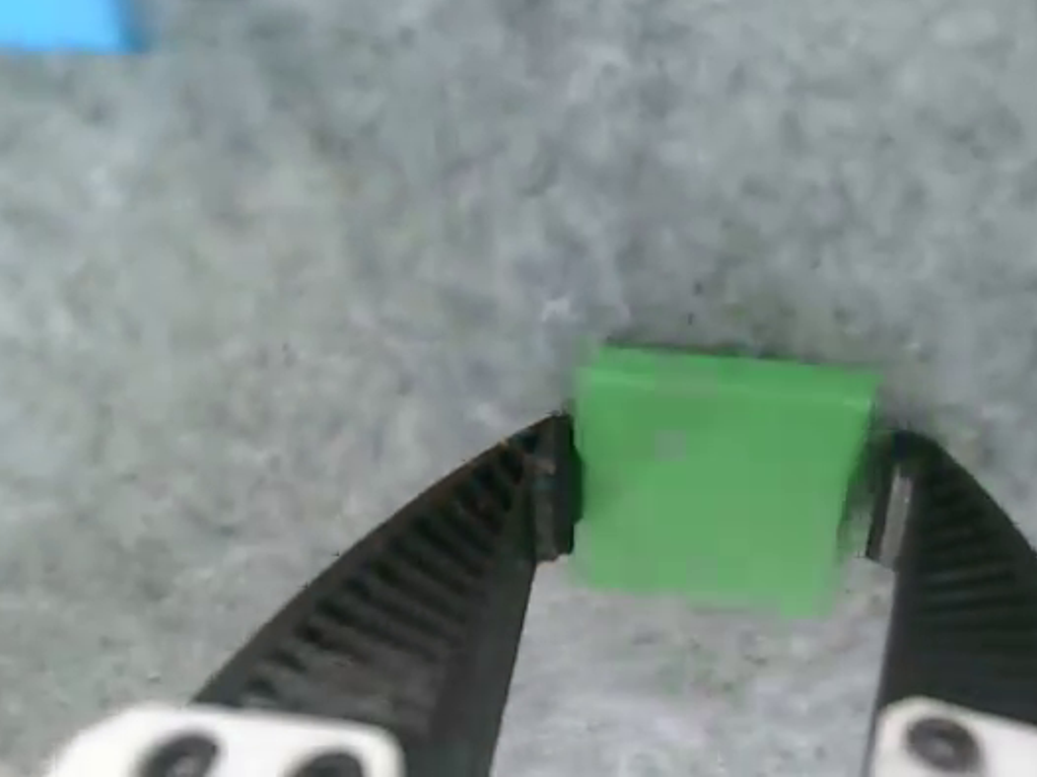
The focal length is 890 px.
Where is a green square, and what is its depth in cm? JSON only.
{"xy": [722, 480], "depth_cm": 12.5}
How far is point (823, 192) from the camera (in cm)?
11.1
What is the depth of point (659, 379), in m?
0.119
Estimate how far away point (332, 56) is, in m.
0.109
